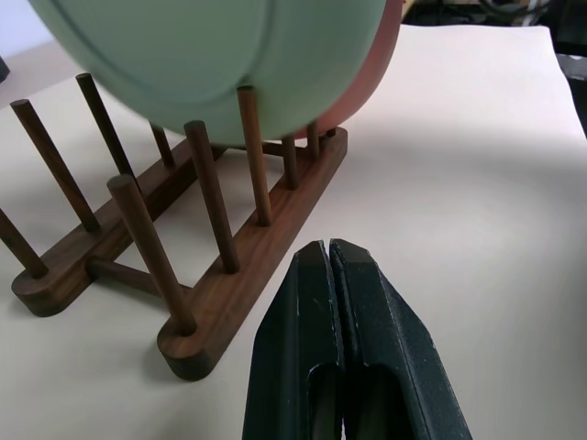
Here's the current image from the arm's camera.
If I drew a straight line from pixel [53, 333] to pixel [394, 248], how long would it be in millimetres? 185
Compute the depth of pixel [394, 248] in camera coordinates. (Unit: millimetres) 209
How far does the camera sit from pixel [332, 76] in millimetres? 155
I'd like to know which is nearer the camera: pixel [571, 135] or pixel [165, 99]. pixel [165, 99]
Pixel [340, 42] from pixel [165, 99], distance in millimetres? 97
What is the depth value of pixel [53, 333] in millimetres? 179
